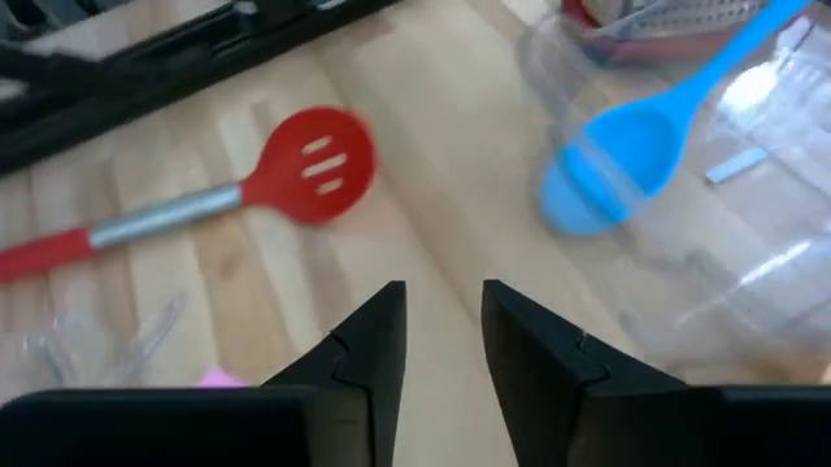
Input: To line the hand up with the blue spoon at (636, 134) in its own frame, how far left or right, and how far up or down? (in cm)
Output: 11.8 centimeters to the right, 2.4 centimeters up
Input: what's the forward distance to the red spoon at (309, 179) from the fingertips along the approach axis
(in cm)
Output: 18.2 centimeters
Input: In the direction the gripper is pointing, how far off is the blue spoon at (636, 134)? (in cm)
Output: 15.1 centimeters
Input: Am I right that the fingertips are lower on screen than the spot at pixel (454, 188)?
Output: Yes
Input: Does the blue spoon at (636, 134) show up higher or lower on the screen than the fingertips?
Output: Higher
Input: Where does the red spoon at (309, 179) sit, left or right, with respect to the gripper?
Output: Left
